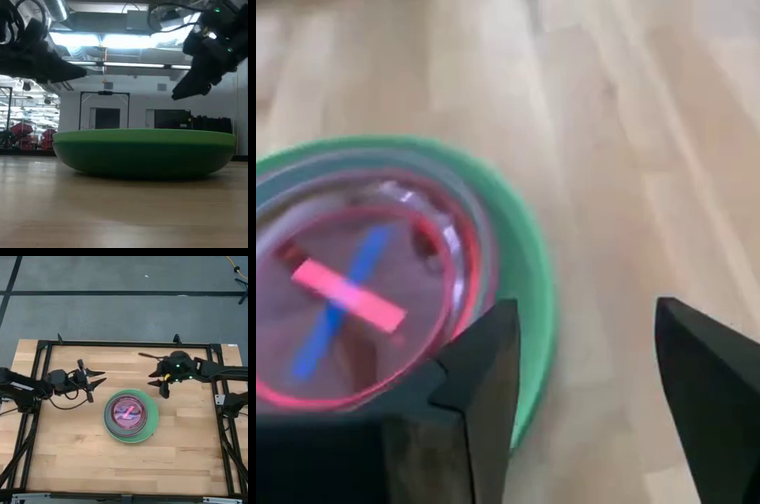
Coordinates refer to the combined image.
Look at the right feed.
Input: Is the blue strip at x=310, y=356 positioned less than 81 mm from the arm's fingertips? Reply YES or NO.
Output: NO
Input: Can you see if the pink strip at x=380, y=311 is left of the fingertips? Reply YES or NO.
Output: YES
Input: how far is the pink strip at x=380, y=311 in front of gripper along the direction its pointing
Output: 115 mm along the approach axis.
